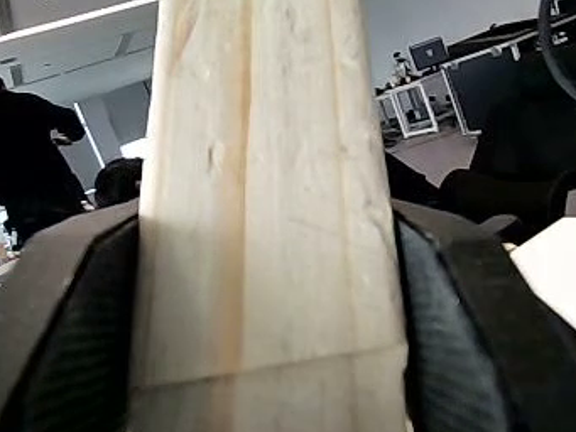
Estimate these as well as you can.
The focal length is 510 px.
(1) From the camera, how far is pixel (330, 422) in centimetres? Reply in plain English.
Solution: 7.1 centimetres from the camera.
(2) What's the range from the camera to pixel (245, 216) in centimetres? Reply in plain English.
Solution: 8.0 centimetres from the camera.
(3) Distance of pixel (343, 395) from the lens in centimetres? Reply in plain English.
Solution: Estimated at 7.2 centimetres.
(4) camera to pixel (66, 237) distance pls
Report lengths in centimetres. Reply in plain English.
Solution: That's 7.0 centimetres.
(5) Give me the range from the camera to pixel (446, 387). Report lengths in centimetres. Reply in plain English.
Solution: 6.5 centimetres from the camera.
